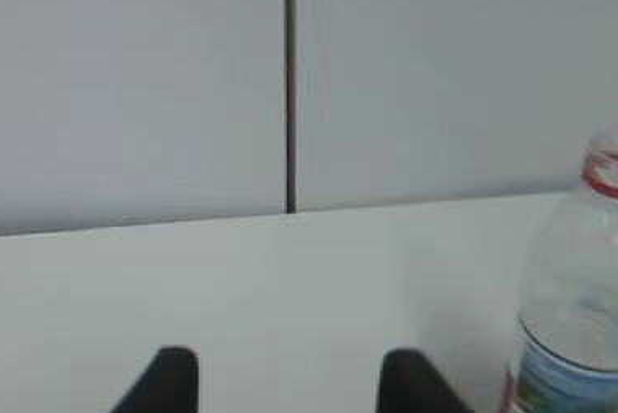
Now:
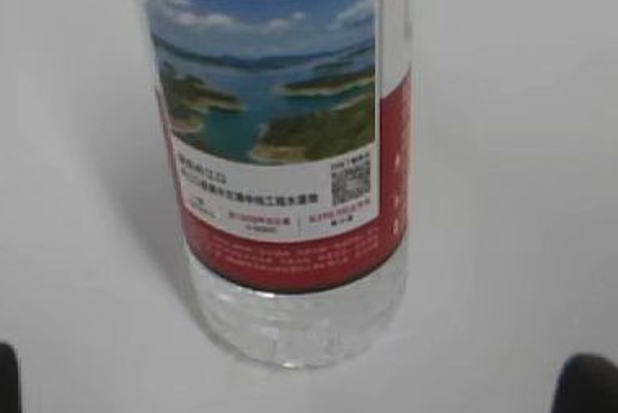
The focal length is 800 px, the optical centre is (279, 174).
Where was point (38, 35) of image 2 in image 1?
[397, 256]
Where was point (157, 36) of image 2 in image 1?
[524, 363]
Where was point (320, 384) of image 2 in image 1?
out of view
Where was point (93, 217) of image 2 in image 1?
hidden
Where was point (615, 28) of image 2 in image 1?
out of view
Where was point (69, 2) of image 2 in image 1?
[417, 236]
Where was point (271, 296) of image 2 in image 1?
out of view
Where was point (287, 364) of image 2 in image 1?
out of view
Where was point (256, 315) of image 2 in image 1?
out of view
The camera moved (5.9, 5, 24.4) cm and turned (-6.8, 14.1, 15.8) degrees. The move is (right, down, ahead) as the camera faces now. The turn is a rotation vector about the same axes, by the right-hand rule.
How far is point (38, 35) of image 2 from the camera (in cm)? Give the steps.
In image 1: (397, 256)
Lens distortion: small
Corrected for the turn = (397, 256) rotated by (6.8, -14.1, -15.8) degrees = (206, 153)
Parallax in x = 206 - 38 = 168 px
Pixels from centre = 206 - 279 = -73 px
Depth = (focal length * move right - pixels from centre * move ahead) / parallax = (800 * 5.9 - (-73) * 24.4) / 168 = (4720 - (-1781.2)) / 168 = 6501.2 / 168 = 38.7 cm
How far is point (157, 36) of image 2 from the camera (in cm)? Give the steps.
In image 1: (524, 363)
Lens distortion: small
Corrected for the turn = (524, 363) rotated by (6.8, -14.1, -15.8) degrees = (346, 217)
Parallax in x = 346 - 157 = 189 px
Pixels from centre = 346 - 279 = 67 px
Depth = (focal length * move right - pixels from centre * move ahead) / parallax = (800 * 5.9 - 67 * 24.4) / 189 = (4720 - 1634.8) / 189 = 3085.2 / 189 = 16.3 cm
